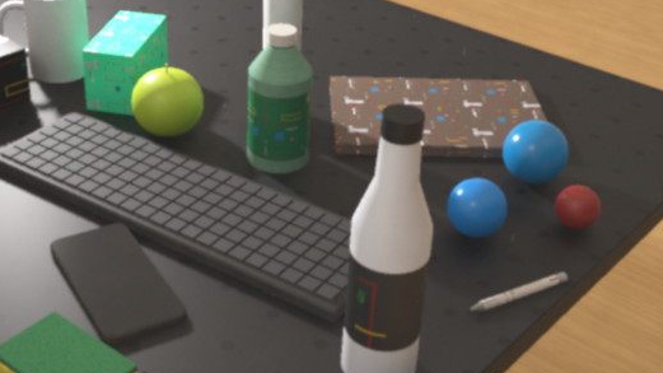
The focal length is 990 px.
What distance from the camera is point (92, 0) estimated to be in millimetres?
1444

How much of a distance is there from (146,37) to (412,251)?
1.833 feet

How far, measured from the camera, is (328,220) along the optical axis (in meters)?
0.96

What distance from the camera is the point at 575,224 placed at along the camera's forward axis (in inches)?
38.60

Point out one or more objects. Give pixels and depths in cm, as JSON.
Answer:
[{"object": "keyboard", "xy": [191, 209], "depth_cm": 96.3}, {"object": "bottle", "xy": [388, 260], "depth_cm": 72.3}]

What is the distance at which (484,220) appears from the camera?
94.4 cm

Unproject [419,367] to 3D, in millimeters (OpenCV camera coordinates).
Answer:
(71, 147, 816)

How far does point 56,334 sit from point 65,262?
0.449 feet

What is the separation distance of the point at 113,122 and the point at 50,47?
142 millimetres

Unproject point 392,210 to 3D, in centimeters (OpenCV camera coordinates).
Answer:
(4.3, 1.7, 71.1)

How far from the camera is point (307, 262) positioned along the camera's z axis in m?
0.90

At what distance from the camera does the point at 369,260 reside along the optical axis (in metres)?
0.73

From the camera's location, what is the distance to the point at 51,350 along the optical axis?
749 mm

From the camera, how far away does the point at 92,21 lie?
4.528 ft

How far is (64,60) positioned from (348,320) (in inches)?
23.69
